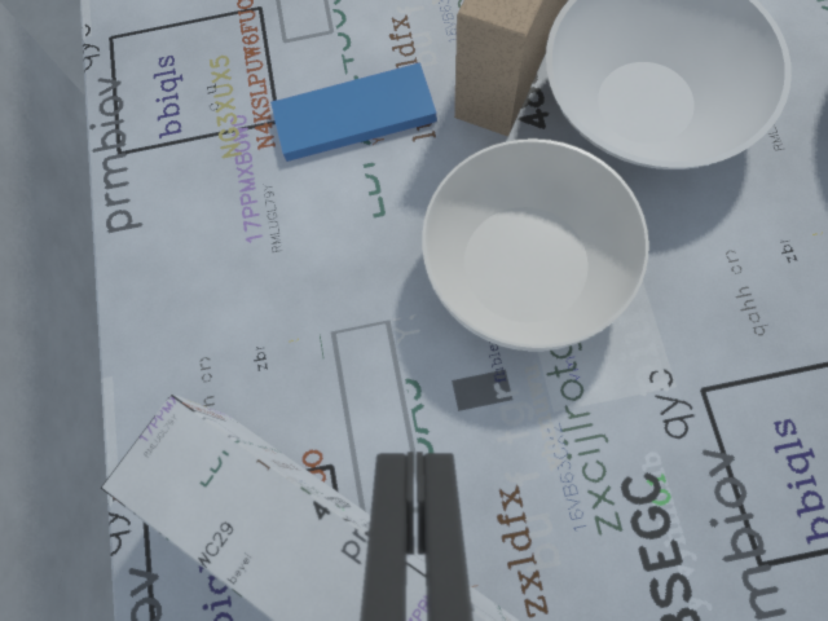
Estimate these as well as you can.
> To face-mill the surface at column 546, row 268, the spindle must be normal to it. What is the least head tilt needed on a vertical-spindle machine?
0 degrees.
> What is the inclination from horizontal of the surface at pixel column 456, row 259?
37 degrees.
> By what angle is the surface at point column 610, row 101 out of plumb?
90 degrees.
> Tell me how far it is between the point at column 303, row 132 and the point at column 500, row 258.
12.2 cm.
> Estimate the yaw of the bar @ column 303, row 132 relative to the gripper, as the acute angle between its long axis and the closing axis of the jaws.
15 degrees.
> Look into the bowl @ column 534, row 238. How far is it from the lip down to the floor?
3.1 cm.
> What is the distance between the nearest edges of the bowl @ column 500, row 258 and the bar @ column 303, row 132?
4.9 cm.
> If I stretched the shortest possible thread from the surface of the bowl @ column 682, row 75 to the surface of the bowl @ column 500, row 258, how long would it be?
0.6 cm.
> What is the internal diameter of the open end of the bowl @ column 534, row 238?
9.5 cm.
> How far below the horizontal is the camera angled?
73 degrees.
